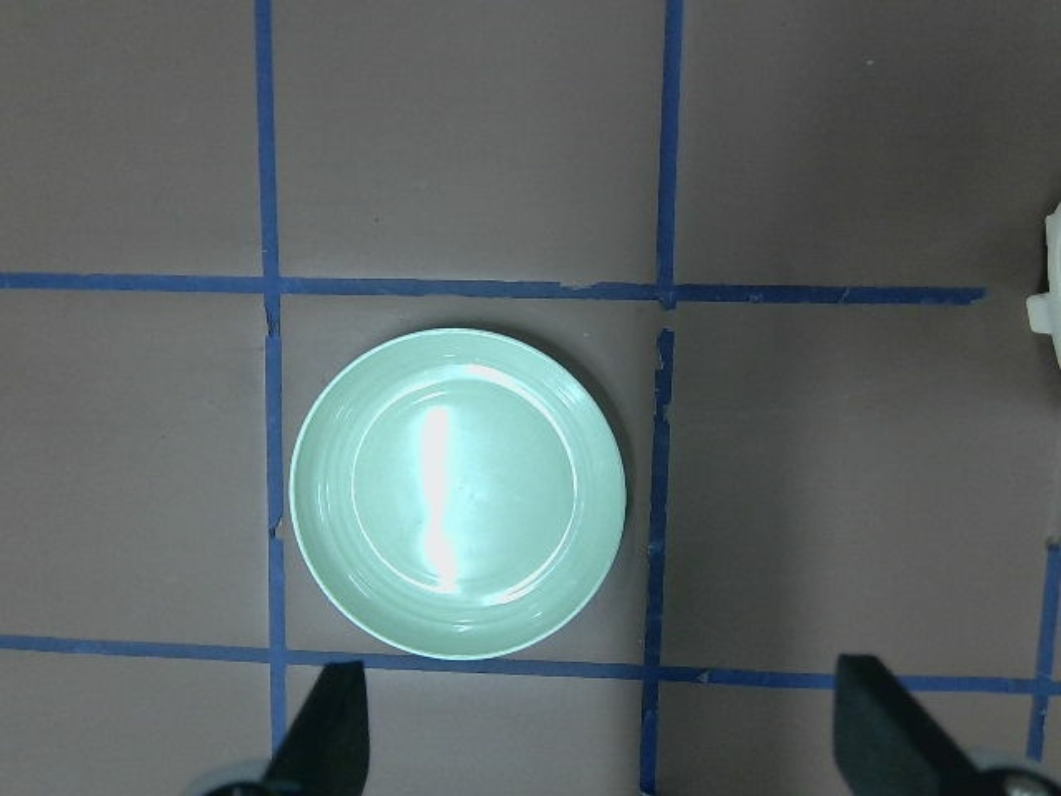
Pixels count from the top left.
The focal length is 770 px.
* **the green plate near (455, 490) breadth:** 207 millimetres
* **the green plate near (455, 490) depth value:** 482 millimetres
